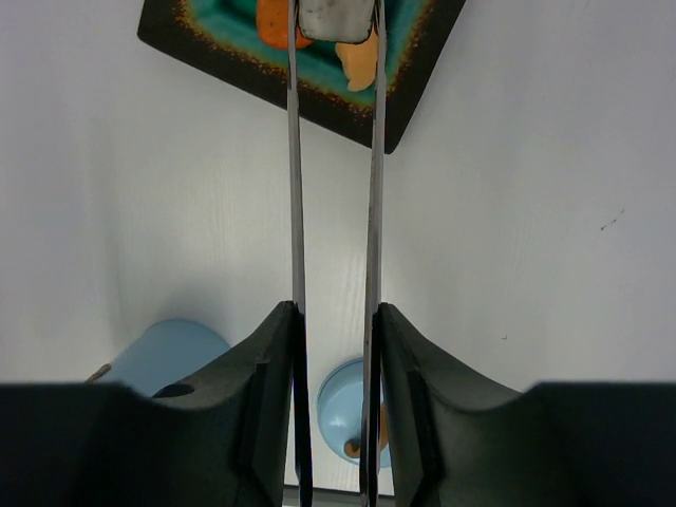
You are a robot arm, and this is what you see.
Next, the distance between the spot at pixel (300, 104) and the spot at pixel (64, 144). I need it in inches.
I get 8.0 inches.
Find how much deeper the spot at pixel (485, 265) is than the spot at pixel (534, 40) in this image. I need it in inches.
Depth difference is 2.0 inches.
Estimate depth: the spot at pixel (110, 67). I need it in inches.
It's about 12.6 inches away.
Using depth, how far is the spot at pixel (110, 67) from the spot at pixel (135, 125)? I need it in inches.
Looks like 1.8 inches.
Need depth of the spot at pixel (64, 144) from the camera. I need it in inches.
It's about 13.4 inches away.
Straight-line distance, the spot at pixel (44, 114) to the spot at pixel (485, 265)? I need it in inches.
It comes to 15.2 inches.
